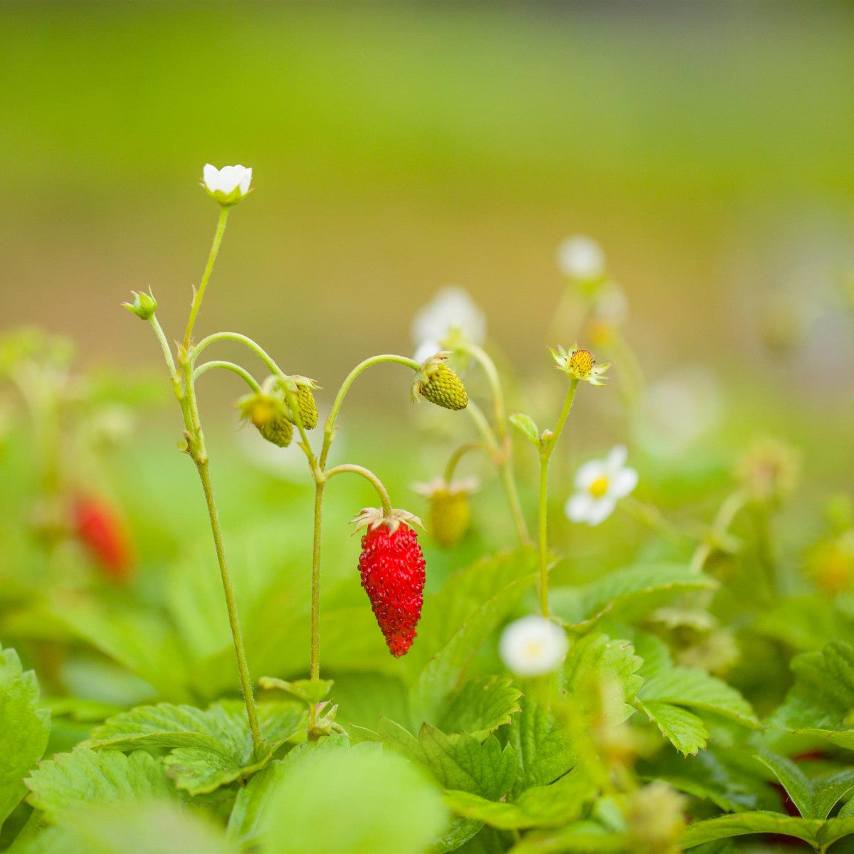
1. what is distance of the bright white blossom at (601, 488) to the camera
approx. 7.6 in
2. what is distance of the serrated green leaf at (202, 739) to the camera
approx. 6.1 in
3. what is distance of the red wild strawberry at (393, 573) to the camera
approx. 6.2 in
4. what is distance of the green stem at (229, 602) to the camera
approx. 6.1 in
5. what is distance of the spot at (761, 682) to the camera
approx. 7.9 in
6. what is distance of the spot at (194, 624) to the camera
approx. 8.0 in
